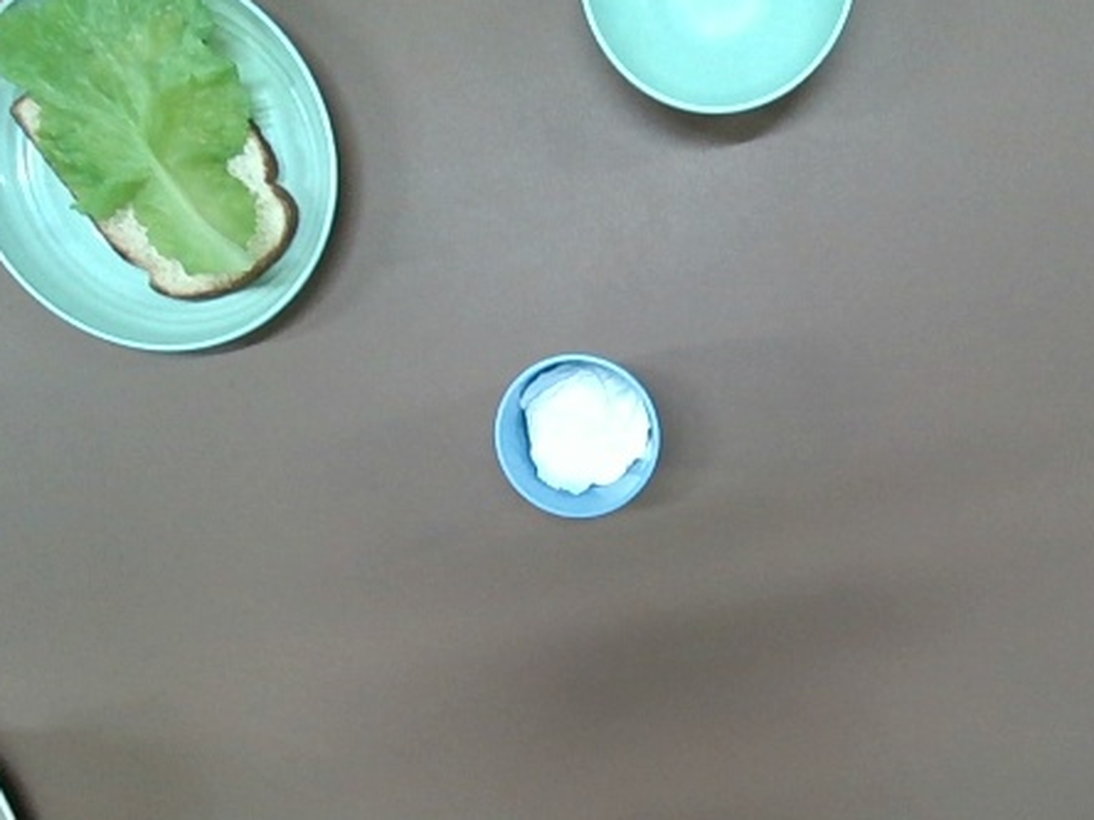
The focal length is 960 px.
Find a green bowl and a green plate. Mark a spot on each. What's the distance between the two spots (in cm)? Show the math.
Green bowl: at (715, 13), depth ≈ 49.4 cm
Green plate: at (48, 247), depth ≈ 52.0 cm
Gap in the image plane ≈ 38.3 cm
Depth gap = 52.0 − 49.4 = 2.6 cm
Distance = √(gap in the image plane² + depth gap²) = √(38.3² + 2.6²) = 38.4 cm
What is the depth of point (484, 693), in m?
0.588
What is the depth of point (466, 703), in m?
0.589
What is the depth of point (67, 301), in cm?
52.0
